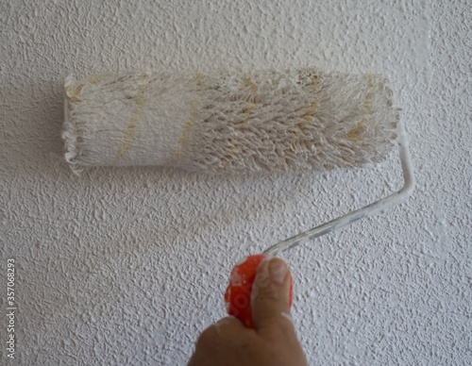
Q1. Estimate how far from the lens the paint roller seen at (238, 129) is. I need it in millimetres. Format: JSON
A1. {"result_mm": 475}

